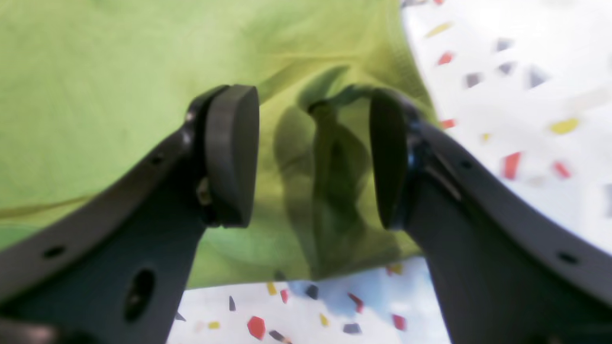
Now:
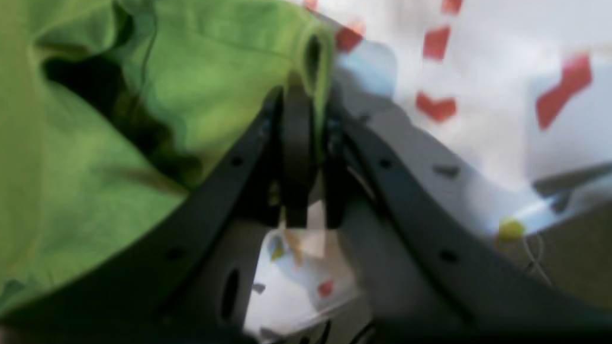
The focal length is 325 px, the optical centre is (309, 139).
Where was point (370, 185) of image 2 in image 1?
on the gripper
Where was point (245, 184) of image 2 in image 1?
on the gripper
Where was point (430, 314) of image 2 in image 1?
on the gripper
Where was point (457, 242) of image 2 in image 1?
on the gripper
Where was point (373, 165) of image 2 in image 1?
on the gripper
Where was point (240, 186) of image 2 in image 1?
on the gripper
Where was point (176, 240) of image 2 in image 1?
on the gripper
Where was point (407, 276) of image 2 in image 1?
on the gripper
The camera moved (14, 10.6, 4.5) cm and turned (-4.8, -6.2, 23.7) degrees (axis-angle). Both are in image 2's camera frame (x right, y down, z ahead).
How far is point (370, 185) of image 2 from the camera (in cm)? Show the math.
In image 1: it moves with the camera, so can't triangulate
Estimated depth ≈ 7.6 cm
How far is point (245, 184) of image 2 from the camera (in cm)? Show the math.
In image 1: it moves with the camera, so can't triangulate
Estimated depth ≈ 7.6 cm
